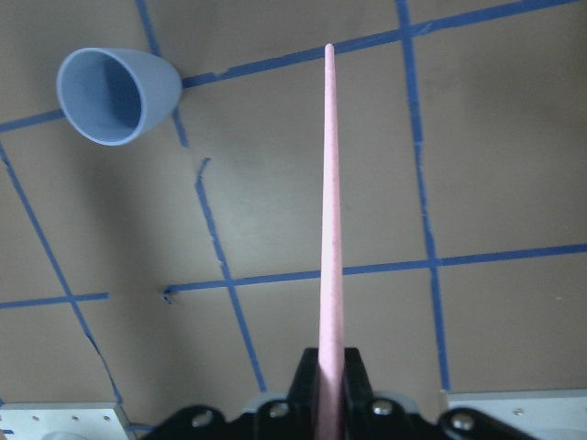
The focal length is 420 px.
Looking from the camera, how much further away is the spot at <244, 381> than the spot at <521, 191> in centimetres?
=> About 16.8 cm
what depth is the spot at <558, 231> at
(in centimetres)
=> About 42.8 cm
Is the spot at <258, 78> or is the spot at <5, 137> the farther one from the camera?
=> The spot at <5, 137>
